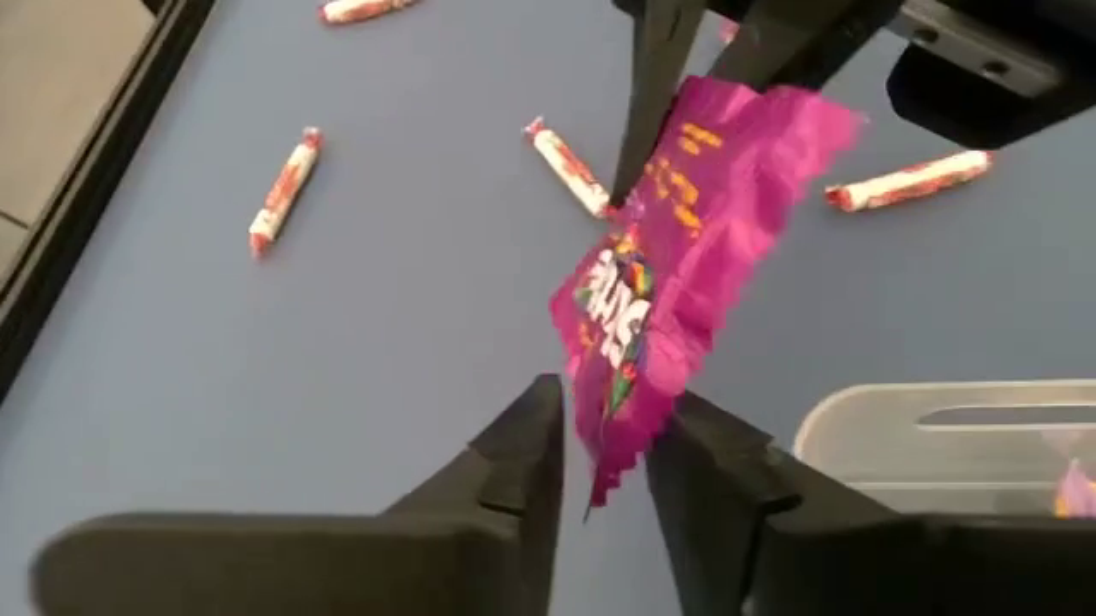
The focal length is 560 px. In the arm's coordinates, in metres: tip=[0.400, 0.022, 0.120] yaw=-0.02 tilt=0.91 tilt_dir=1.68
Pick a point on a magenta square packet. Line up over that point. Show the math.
Magenta square packet: at (653, 254)
Where the gripper would land: (631, 528)
Gap right in the picture ≈ 0.012 m
Gap up in the picture ≈ 0.017 m
Picture right, in the arm's axes = (cos(yaw), sin(yaw)) = (cos(-0.02), sin(-0.02)) = (1.000, -0.020)
Picture up, in the arm's axes = (-sin(yaw), cos(yaw)) = (0.020, 1.000)
Move = gap right × picture right + gap up × picture up = 0.012 × (1.000, -0.020) + 0.017 × (0.020, 1.000) = (0.012, 0.017) m
Target = tip + move = (0.400, 0.022) + (0.012, 0.017) = (0.412, 0.039) m
Distance to move = √(0.012² + 0.017²) = 0.021 m
Lined up already (within 0.02 m)? 0.021 ≥ 0.02, so no
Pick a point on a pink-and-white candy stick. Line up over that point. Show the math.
Pink-and-white candy stick: at (264, 230)
Where the gripper would land: (631, 528)
Gap right in the picture ≈ -0.189 m
Gap up in the picture ≈ 0.157 m
Picture right, in the arm's axes = (cos(yaw), sin(yaw)) = (cos(-0.02), sin(-0.02)) = (1.000, -0.020)
Picture up, in the arm's axes = (-sin(yaw), cos(yaw)) = (0.020, 1.000)
Move = gap right × picture right + gap up × picture up = -0.189 × (1.000, -0.020) + 0.157 × (0.020, 1.000) = (-0.186, 0.161) m
Target = tip + move = (0.400, 0.022) + (-0.186, 0.161) = (0.214, 0.183) m
Distance to move = √((-0.186)² + 0.161²) = 0.246 m
Lined up already (within 0.02 m)? 0.246 ≥ 0.02, so no
